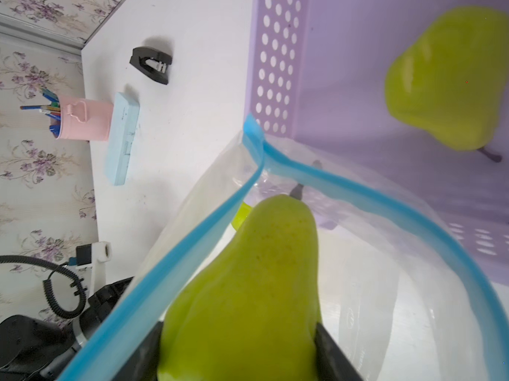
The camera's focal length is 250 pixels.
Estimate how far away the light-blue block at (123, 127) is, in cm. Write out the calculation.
Real size ≈ 19.6 cm
Opposite edges: (115, 185), (128, 95)
Apparent size = √((128 - 115)² + (185 - 95)²) = 91 px
Depth = focal length · real size / apparent size = 250 · 19.6 / 91 = 53.8 cm
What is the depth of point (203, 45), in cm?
39.0
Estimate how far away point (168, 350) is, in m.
0.076
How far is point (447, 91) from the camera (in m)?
0.178
